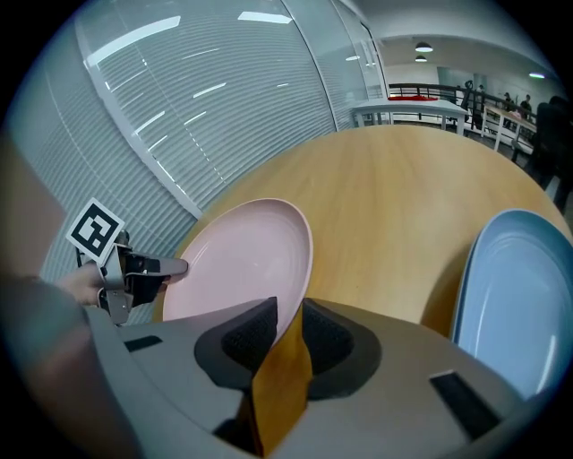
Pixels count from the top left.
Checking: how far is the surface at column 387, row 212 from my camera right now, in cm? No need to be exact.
16
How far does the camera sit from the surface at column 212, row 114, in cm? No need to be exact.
38
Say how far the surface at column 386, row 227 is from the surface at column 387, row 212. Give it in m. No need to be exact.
0.03
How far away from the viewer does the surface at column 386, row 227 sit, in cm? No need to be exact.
14
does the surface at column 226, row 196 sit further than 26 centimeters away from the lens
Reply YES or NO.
YES
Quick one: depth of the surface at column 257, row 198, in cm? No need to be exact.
33
